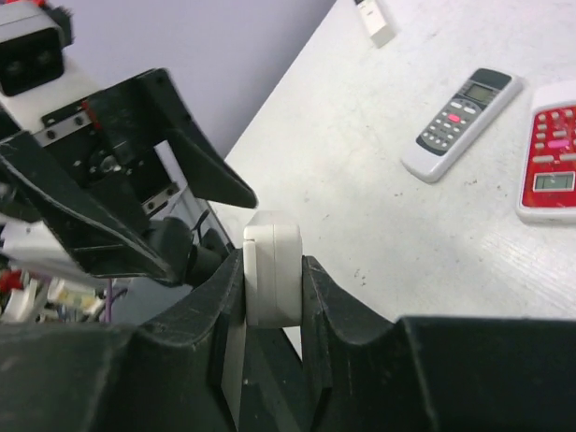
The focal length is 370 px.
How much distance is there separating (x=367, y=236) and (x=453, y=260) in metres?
0.11

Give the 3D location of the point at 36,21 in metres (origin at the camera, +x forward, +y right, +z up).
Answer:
(0.200, -0.140, 0.108)

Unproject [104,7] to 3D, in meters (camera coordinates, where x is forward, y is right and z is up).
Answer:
(0.599, -0.305, 0.347)

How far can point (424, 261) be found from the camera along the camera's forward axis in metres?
0.37

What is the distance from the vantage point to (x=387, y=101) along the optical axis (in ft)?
1.62

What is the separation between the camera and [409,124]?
1.486 ft

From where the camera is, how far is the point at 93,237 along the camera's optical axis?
233 millimetres

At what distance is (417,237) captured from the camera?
0.38m

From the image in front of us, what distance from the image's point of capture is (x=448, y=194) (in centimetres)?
38.0

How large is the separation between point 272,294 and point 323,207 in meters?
0.38

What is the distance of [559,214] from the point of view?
289mm

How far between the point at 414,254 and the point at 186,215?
1.701ft

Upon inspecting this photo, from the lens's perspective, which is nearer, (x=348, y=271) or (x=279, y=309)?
(x=279, y=309)

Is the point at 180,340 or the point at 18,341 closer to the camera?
the point at 18,341

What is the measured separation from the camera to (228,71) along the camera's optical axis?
2.424 ft

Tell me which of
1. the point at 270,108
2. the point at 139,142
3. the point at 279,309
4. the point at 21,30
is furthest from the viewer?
the point at 270,108

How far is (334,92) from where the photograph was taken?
58.7cm

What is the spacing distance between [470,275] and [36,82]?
0.36 m

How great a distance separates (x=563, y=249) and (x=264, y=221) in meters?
0.28

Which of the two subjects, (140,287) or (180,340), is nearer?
(180,340)

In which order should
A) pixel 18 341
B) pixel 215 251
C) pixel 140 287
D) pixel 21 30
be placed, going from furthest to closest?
pixel 140 287
pixel 215 251
pixel 21 30
pixel 18 341

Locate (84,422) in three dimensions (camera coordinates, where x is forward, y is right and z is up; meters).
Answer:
(0.031, -0.017, -0.018)

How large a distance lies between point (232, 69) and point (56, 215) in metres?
0.60
